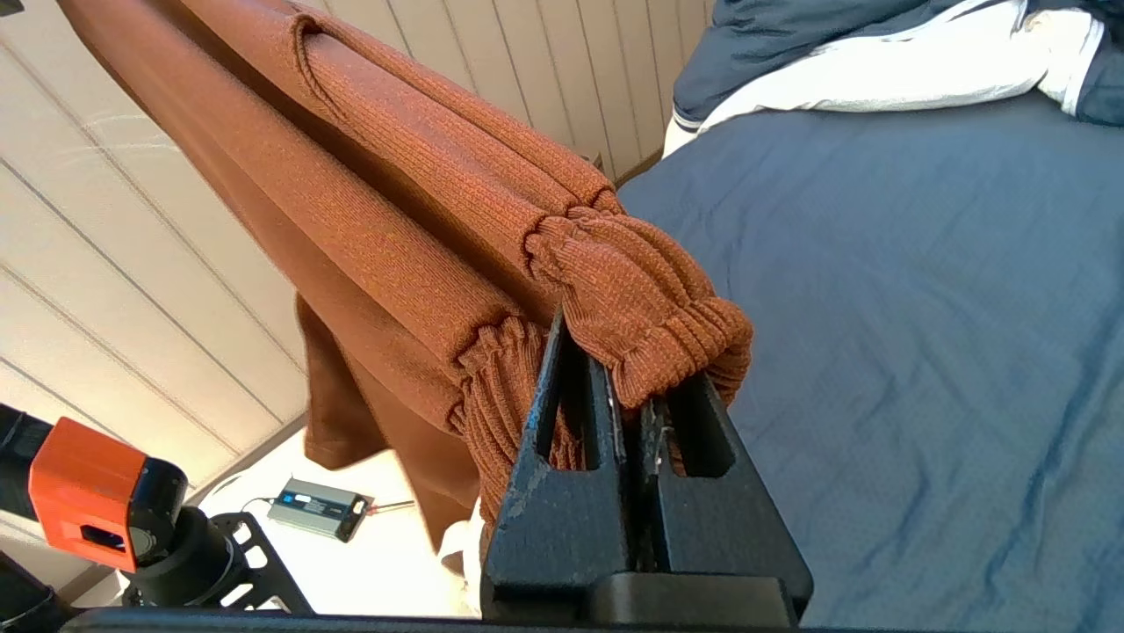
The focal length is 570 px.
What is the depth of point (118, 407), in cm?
119.9
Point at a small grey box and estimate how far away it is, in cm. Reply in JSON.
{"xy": [317, 507], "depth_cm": 131.5}
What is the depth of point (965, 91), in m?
0.735
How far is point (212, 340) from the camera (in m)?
1.257
